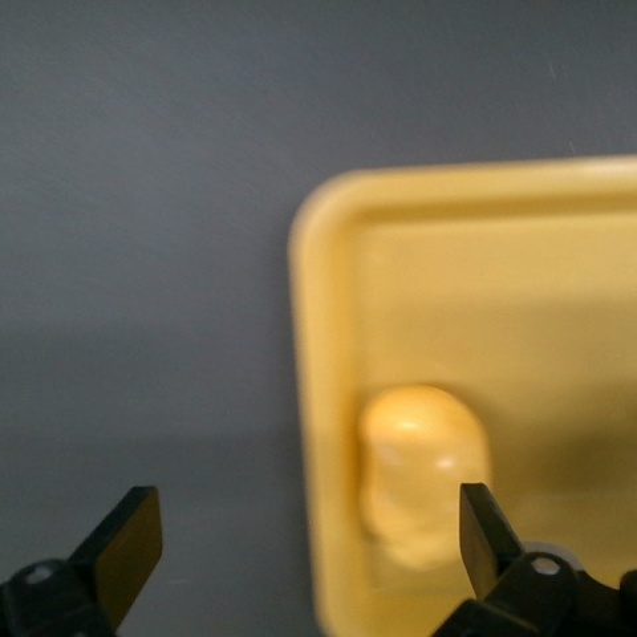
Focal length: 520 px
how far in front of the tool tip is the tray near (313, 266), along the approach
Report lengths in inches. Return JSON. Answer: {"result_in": 3.5}
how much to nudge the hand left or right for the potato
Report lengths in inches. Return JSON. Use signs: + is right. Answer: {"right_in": 1.8}
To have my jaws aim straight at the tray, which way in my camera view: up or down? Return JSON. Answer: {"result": "up"}
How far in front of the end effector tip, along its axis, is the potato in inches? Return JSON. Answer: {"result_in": 2.8}
